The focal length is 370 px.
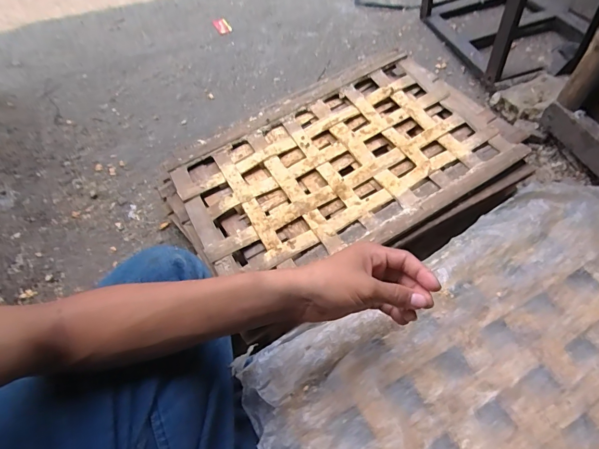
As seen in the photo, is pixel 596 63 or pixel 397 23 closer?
pixel 596 63

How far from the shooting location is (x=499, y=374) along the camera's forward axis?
43.9 centimetres

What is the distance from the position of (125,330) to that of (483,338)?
16.15 inches

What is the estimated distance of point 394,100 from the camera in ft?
2.336

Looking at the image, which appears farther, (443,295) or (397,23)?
(397,23)

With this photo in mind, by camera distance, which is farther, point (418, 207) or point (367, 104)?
point (367, 104)

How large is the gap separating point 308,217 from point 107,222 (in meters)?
0.425

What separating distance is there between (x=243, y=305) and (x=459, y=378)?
28.0 cm

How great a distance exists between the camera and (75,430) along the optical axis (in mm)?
356

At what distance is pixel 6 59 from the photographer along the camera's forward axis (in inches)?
40.22

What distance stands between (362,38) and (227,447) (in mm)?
1023

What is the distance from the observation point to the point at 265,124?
69.0 cm

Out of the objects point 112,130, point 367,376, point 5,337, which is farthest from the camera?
point 112,130

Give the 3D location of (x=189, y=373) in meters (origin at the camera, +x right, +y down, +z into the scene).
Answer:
(-0.118, 0.160, 0.395)

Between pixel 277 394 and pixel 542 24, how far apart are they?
1.131 m

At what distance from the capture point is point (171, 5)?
1161 millimetres

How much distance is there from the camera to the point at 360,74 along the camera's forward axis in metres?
0.739

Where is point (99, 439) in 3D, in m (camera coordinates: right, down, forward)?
(-0.191, 0.206, 0.352)

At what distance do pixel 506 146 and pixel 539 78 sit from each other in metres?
0.305

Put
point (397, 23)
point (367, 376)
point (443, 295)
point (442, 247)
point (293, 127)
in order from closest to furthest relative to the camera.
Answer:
point (367, 376) → point (443, 295) → point (442, 247) → point (293, 127) → point (397, 23)

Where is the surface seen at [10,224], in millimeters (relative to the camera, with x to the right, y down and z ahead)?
(-573, 0, 732)

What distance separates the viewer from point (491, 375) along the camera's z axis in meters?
0.438

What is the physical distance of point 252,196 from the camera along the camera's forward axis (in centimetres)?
59.9
